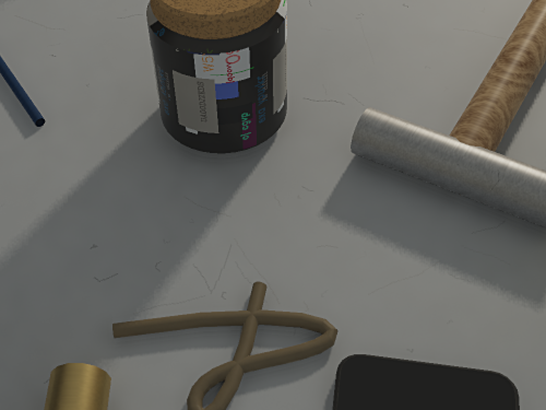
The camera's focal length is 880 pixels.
Operator: Any idea how far the jar at (218, 45) is from the spot at (273, 308)? (Unit: cm)
Robot: 13.0 cm.
Operator: i need the depth for the hammer at (500, 100)
(Unit: cm)
Robot: 47.6 cm.
Operator: What's farther from the viewpoint: the jar at (218, 45) or the spot at (530, 130)?
Robot: The spot at (530, 130).
Operator: Depth to the spot at (304, 348), please. (Unit: cm)
Robot: 40.0 cm.
Operator: Determine whether the spot at (78, 165) or the spot at (543, 327) is closer to the camera.
Robot: The spot at (543, 327).
Operator: How far away from the viewer does the spot at (253, 55) sit? (Unit: cm)
Robot: 43.3 cm.
